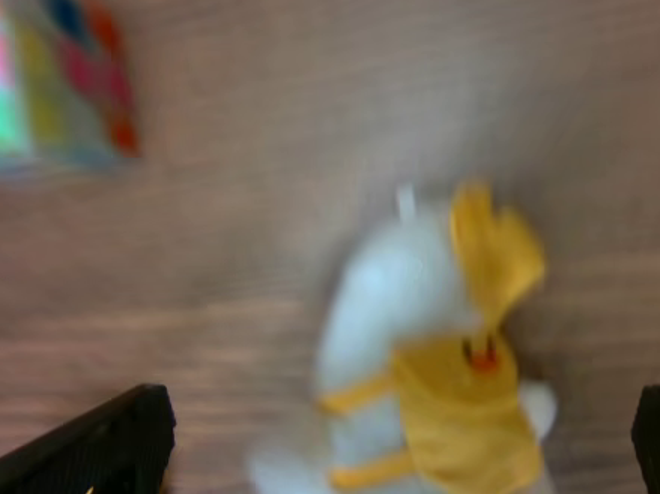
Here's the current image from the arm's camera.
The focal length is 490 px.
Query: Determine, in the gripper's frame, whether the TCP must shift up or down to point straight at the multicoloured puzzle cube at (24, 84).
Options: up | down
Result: up
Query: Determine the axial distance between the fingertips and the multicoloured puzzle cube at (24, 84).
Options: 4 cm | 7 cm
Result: 7 cm
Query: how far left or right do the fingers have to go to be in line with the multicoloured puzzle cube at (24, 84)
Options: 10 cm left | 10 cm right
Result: 10 cm left
